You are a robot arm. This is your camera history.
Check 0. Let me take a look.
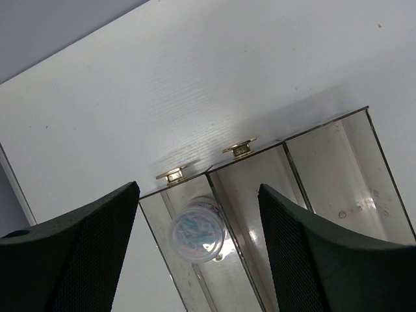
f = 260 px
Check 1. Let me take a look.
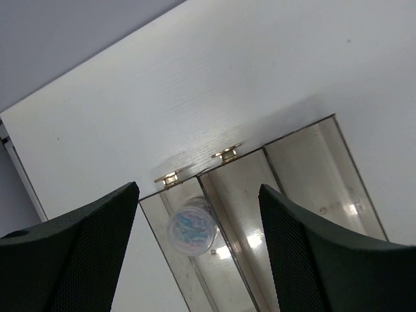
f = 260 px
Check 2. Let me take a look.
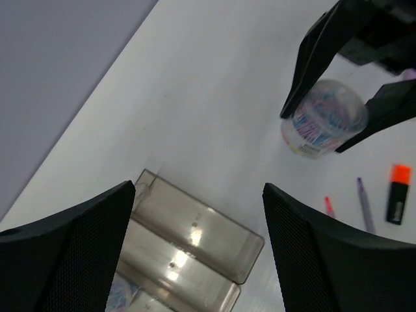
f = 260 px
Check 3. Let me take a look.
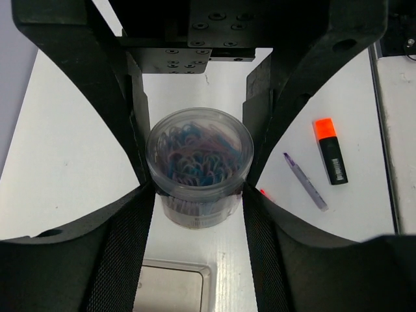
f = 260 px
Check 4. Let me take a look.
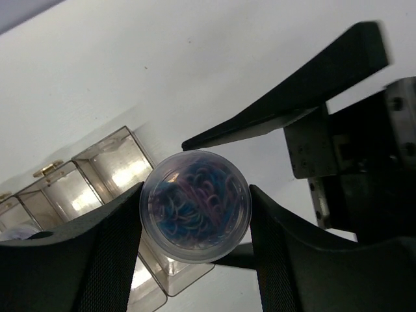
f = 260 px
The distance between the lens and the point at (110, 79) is 0.38 metres.
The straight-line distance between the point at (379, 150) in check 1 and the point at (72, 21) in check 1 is 0.39 metres.
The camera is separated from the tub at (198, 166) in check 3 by 0.14 metres.
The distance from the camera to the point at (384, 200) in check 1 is 0.31 metres.
